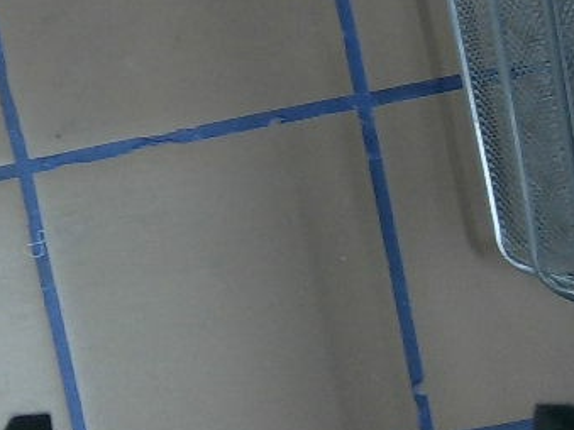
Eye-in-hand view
lens-to-spot at (502, 146) distance (centimetres)	52.1
d(the spot at (456, 151), the spot at (153, 99)) (centimetres)	20.7
depth at the spot at (456, 151) (centimetres)	53.4
range the spot at (471, 58) to the spot at (486, 2) (centimetres)	3.7
the spot at (4, 220) depth estimate (centimetres)	53.6
the spot at (502, 146) to the spot at (178, 266) dist (centimetres)	22.9
distance camera to the spot at (153, 99) (centimetres)	52.5
the spot at (486, 2) depth (centimetres)	50.9
